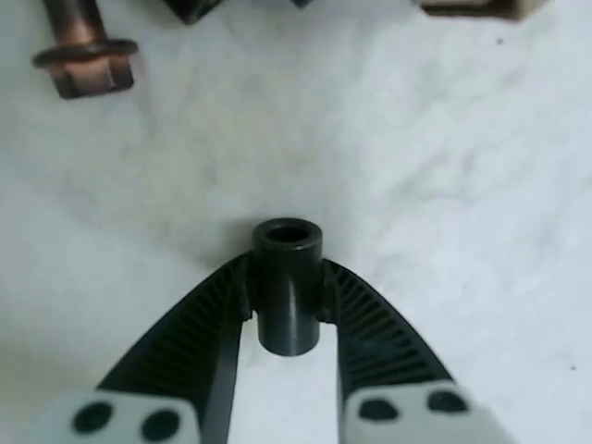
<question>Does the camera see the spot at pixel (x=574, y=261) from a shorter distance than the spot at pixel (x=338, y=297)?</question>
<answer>No</answer>
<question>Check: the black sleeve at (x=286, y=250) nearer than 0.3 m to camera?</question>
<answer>Yes</answer>
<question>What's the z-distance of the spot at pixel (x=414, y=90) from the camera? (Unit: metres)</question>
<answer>0.115</answer>
